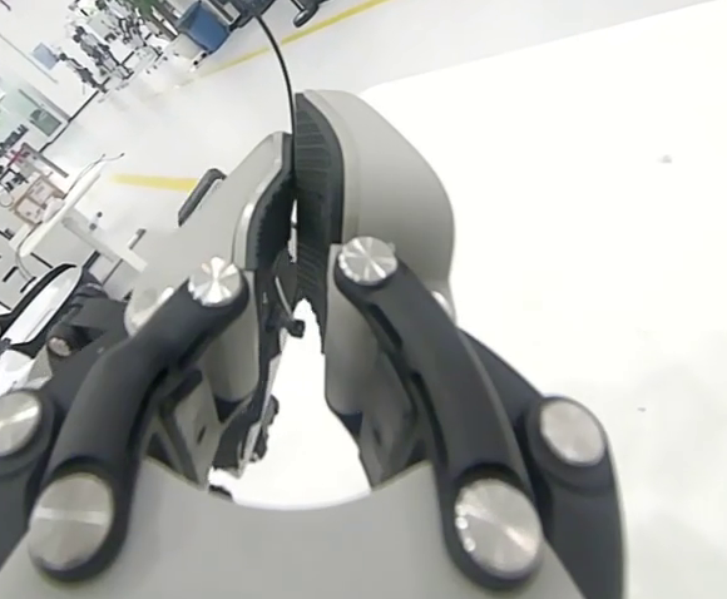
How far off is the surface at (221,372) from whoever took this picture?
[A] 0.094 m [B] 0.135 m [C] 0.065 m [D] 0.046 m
A
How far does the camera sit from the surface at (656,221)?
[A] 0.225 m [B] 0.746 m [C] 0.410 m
C
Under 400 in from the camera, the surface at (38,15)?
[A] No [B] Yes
B
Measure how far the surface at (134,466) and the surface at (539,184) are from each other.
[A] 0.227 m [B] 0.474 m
B
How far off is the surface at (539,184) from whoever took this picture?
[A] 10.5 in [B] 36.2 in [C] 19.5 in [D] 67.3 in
C
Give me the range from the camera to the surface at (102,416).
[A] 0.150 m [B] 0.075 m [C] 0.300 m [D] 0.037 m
B
